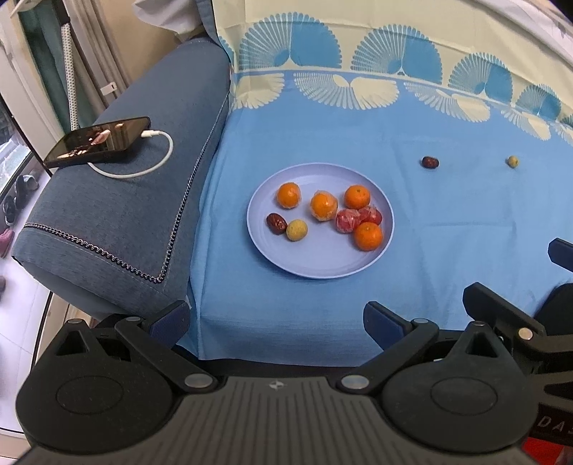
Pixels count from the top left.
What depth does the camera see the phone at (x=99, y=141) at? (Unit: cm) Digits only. 26.4
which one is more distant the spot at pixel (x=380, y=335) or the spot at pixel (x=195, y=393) spot at pixel (x=380, y=335)
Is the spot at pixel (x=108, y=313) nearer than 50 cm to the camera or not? Yes
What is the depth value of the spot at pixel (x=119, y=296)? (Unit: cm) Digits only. 22.6
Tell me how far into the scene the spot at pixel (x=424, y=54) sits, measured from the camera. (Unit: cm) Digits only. 51.9
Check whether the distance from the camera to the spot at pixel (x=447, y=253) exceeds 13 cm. Yes
